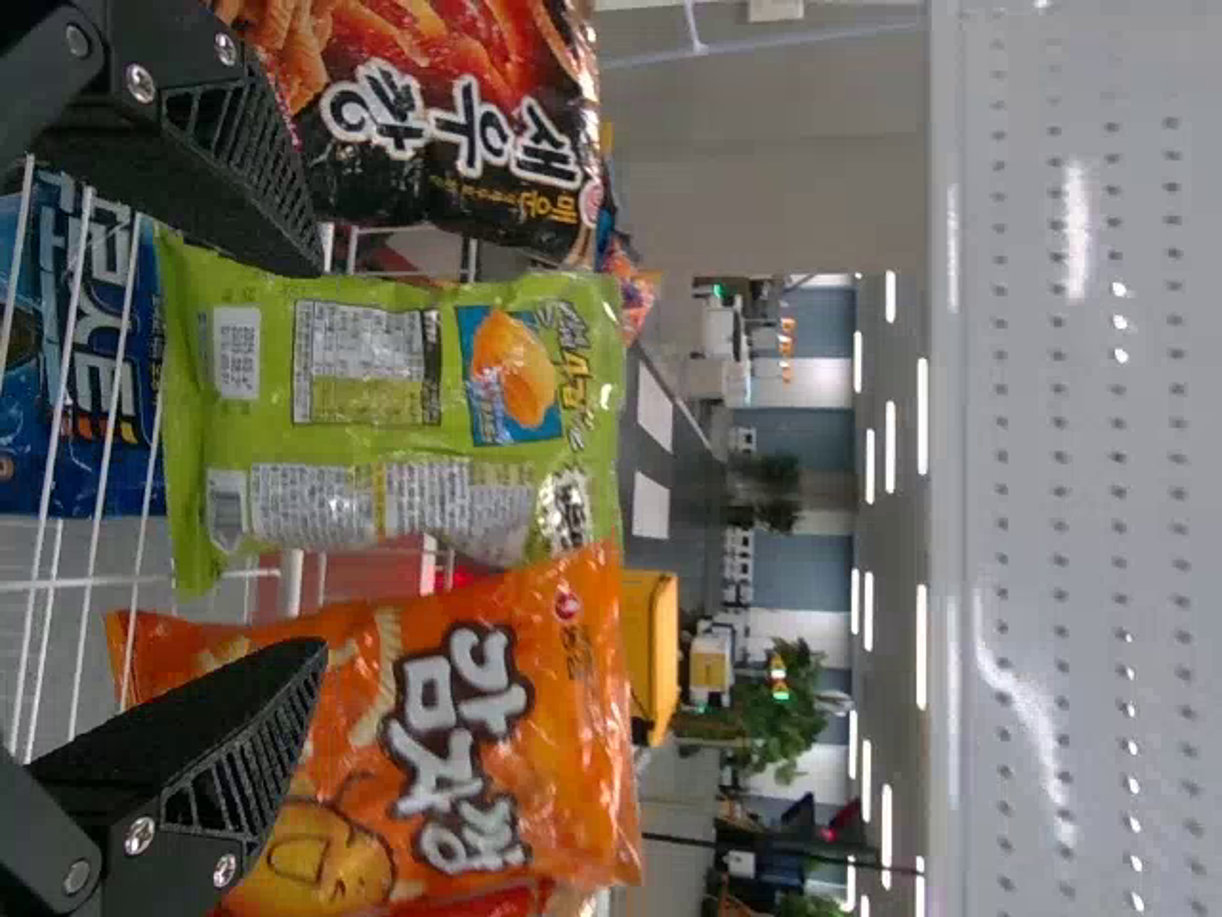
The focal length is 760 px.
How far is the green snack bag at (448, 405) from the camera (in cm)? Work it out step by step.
Actual span ≈ 21.5 cm
Edges: (166, 413), (620, 401)
Span in the image = √((620 − 166)² + (413 − 401)²) = 454 px
Depth = focal length × actual span ÷ span in the image = 760 × 21.5 ÷ 454 = 36.0 cm
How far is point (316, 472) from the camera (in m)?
0.335
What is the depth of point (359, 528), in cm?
34.4
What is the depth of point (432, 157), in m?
0.358
